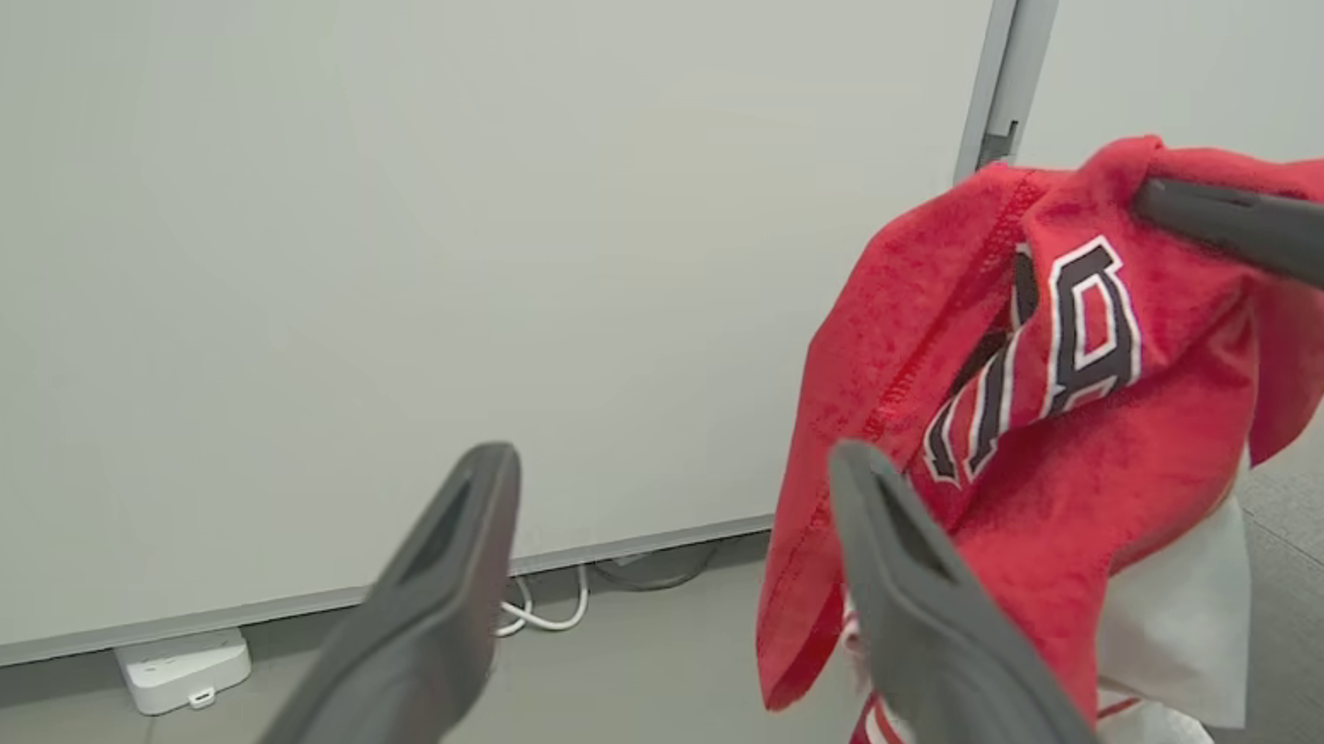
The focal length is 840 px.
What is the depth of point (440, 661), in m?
0.080
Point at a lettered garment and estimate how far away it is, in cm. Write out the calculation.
Pixel: (1066, 435)
Edges: (804, 365), (1233, 481)
Apparent size = √((1233 - 804)² + (481 - 365)²) = 444 px
True size ≈ 11.8 cm
Distance = focal length × true size / apparent size = 840 × 11.8 / 444 = 22.3 cm
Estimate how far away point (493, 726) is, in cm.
72.6
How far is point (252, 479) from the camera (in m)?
0.668
